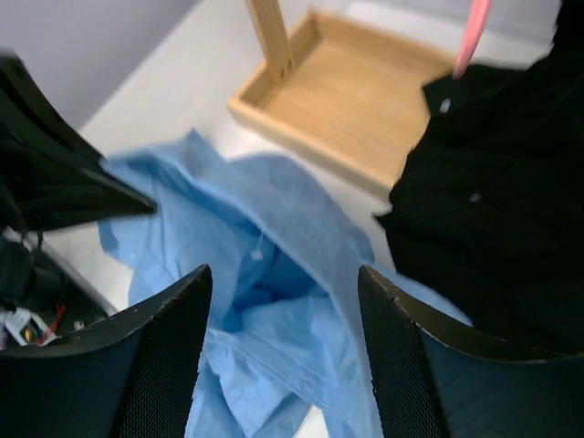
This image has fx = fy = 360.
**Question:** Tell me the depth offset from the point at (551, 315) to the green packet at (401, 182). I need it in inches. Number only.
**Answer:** green packet not visible

**Question:** Taking depth into account, what's the distance between the black shirt at (493, 182) and the point at (248, 140) (inches)? Number only.
**Answer:** 14.6

**Question:** Point to the wooden tray.
**Answer:** (365, 109)

